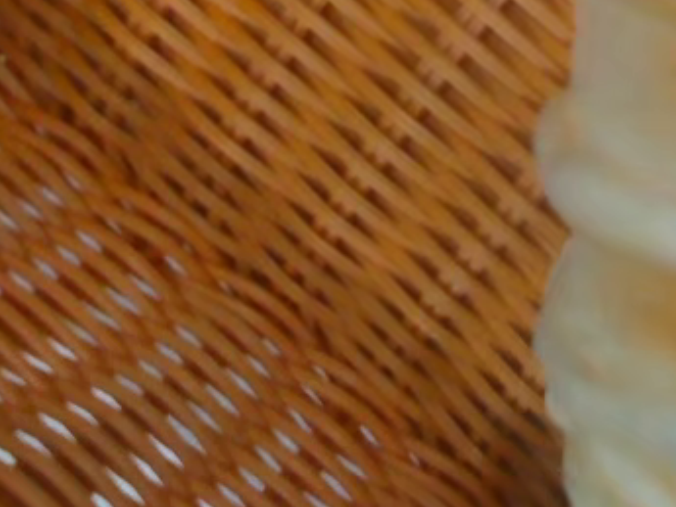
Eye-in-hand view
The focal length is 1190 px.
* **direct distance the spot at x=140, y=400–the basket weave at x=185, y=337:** 1.7 cm
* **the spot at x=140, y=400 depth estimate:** 19.7 cm
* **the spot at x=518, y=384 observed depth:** 20.7 cm
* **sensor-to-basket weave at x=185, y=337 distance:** 21.0 cm
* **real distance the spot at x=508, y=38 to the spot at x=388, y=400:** 6.8 cm
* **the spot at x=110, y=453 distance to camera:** 18.8 cm
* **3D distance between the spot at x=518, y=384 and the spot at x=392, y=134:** 4.9 cm
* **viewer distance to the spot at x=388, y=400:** 21.6 cm
